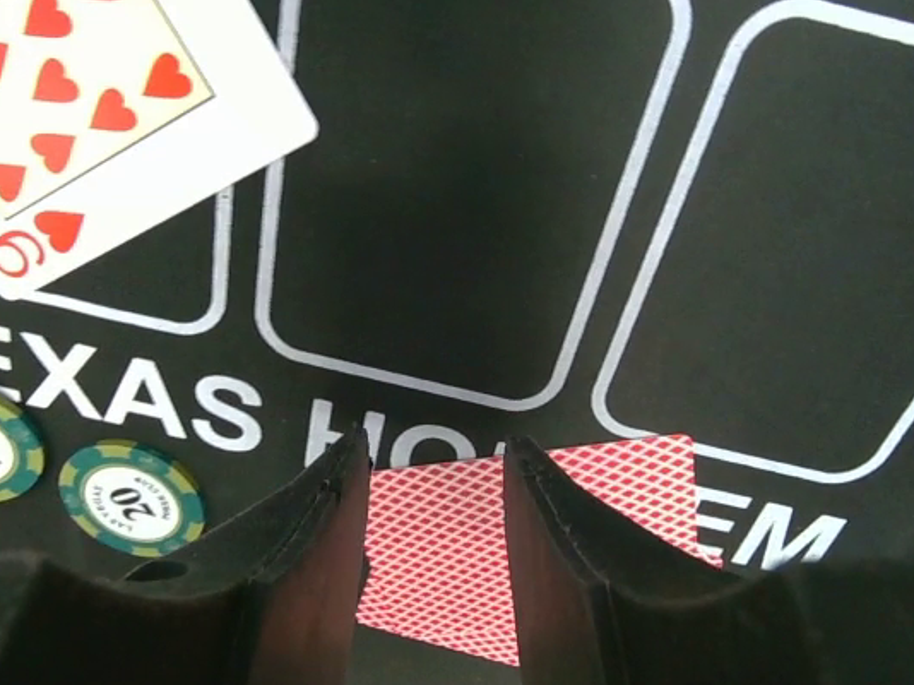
> Would shifting the gripper slightly rightward, as seen by the camera, bring it nearer to the card at (88, 86)?
no
> Starting at the middle of the photo, does the path to the card at (88, 86) head towards or away from the left border?
towards
